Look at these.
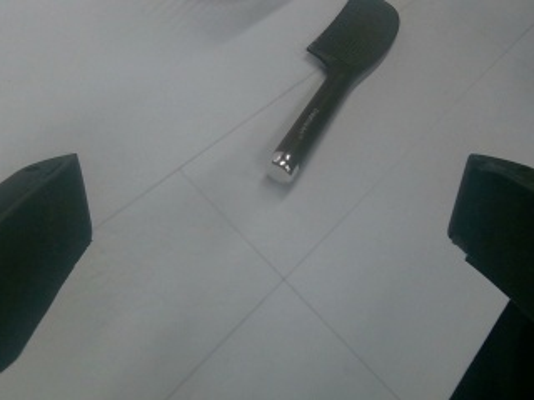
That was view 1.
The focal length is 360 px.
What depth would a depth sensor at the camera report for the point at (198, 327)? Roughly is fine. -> 0.19 m
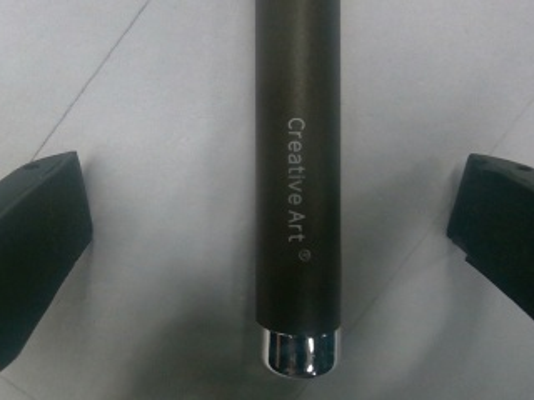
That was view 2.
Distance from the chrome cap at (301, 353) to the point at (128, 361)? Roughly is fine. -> 0.05 m
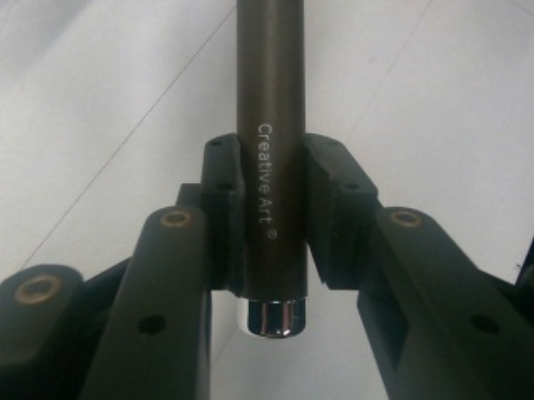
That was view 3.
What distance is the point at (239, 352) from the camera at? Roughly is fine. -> 0.16 m
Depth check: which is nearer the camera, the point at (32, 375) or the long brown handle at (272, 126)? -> the point at (32, 375)
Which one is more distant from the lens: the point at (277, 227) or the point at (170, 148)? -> the point at (170, 148)
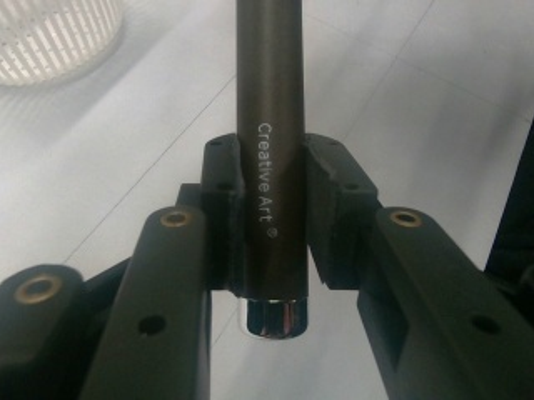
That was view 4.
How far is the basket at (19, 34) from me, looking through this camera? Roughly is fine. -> 0.20 m
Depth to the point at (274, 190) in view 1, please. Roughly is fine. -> 0.23 m
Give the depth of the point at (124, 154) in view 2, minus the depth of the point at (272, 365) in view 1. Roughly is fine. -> -0.10 m
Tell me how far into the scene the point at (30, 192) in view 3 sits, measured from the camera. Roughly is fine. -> 0.16 m
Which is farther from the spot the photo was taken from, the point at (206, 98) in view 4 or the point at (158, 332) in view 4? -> the point at (206, 98) in view 4
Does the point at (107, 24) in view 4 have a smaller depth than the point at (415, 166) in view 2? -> no
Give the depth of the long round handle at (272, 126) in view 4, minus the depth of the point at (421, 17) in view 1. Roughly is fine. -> -0.24 m
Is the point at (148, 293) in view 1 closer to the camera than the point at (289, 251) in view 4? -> no
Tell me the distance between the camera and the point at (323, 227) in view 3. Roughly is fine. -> 0.09 m
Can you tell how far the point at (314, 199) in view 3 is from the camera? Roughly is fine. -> 0.09 m
